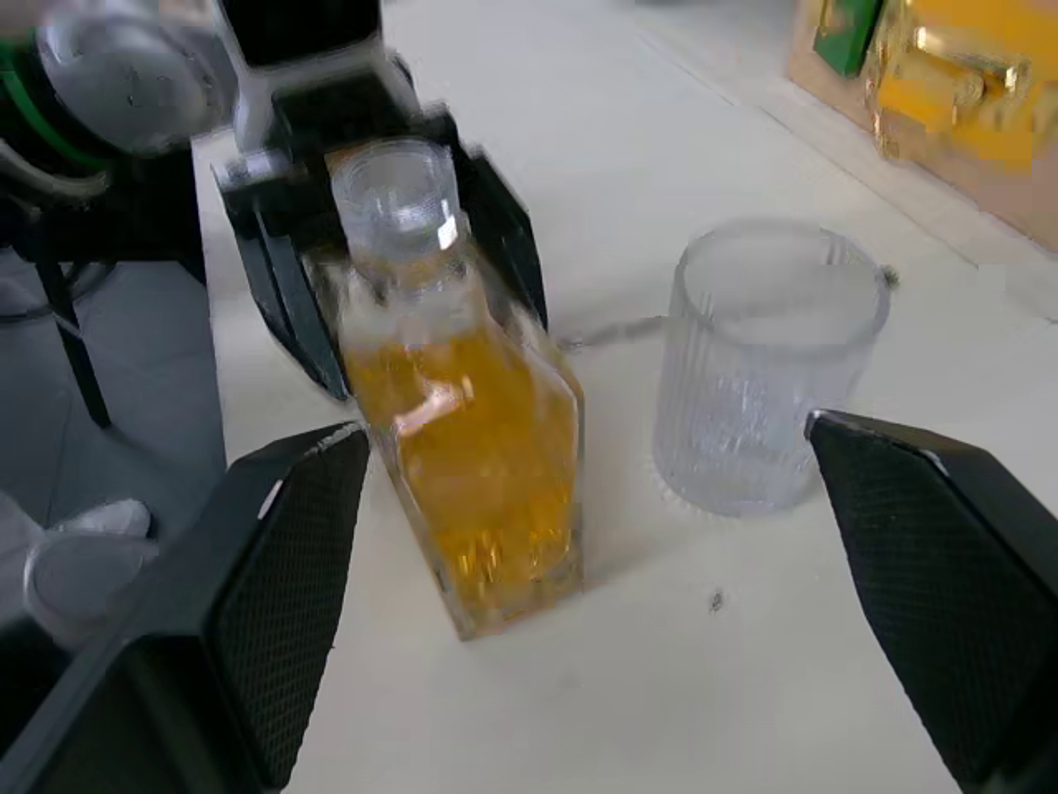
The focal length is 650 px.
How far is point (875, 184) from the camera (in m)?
0.393
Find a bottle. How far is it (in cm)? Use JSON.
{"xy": [468, 396], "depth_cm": 15.3}
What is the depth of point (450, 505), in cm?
17.1
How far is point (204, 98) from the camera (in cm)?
26.0
